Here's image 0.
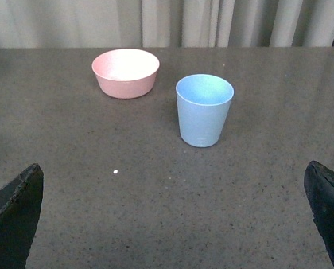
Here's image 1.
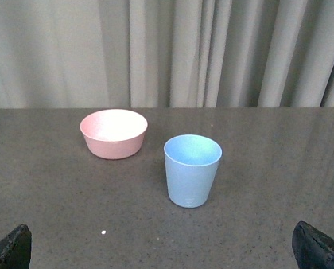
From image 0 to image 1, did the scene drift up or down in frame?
down
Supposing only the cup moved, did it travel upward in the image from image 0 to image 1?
no
